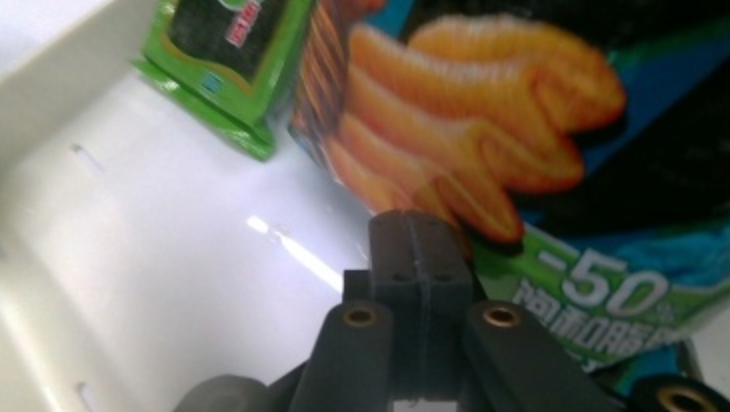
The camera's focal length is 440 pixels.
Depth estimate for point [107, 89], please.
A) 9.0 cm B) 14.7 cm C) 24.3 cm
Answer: C
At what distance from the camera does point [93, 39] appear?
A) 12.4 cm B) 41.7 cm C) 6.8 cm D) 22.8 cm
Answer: D
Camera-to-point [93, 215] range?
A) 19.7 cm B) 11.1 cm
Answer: A
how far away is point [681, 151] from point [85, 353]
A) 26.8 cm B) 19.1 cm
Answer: B
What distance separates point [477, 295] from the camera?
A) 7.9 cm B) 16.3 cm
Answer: A
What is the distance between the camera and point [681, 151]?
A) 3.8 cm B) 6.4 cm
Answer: B
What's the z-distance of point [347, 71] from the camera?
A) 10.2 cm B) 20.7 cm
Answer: A
